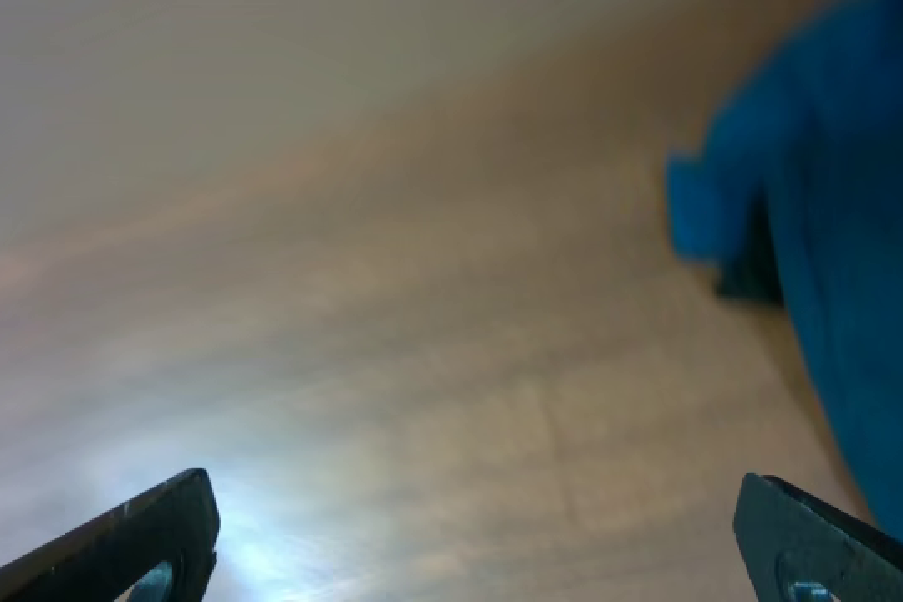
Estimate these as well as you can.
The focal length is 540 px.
The blue garment at 870,134 on the left side of the tool? Reply YES or NO.
NO
What's the camera depth reading for the blue garment at 870,134, in mm? Number only.
343
Self-check: in my camera frame, up or down to aim at the blue garment at 870,134?
up
